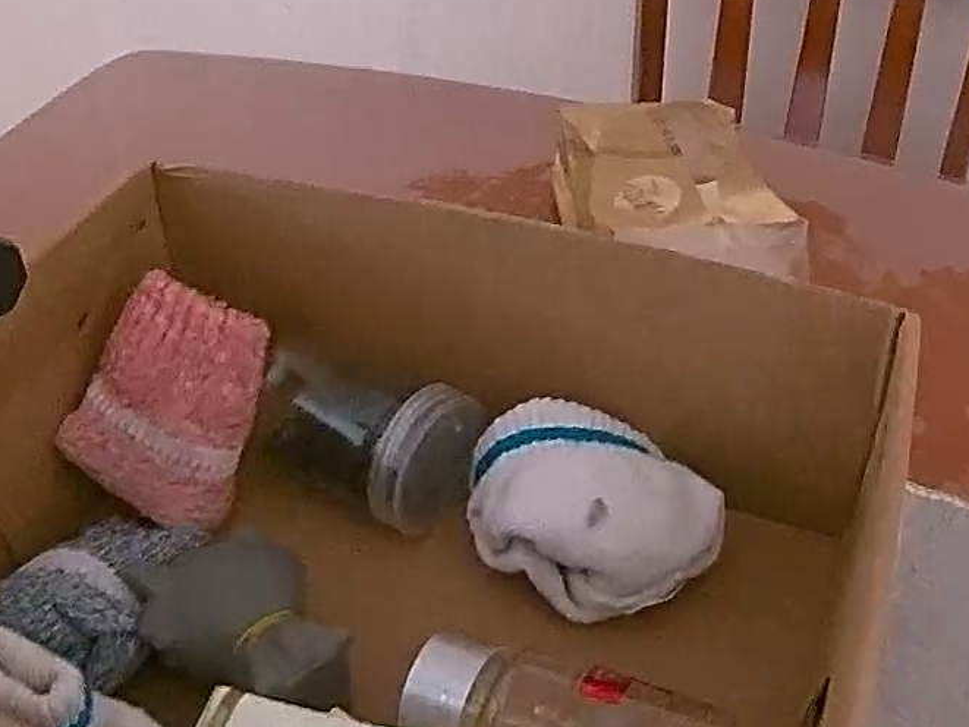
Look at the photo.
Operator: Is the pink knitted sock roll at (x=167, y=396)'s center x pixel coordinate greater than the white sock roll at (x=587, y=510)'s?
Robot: No.
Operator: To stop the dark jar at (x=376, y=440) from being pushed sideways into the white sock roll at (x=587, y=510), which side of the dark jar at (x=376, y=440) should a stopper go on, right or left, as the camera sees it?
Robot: Right.
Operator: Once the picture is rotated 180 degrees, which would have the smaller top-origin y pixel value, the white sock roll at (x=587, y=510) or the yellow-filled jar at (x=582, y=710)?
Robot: The yellow-filled jar.
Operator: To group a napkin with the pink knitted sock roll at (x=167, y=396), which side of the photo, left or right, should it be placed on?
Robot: Left.
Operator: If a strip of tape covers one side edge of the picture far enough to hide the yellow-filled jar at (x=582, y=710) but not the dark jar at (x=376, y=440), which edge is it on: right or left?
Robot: Right.
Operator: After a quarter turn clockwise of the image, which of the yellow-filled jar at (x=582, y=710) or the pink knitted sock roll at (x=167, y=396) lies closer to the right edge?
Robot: The pink knitted sock roll.
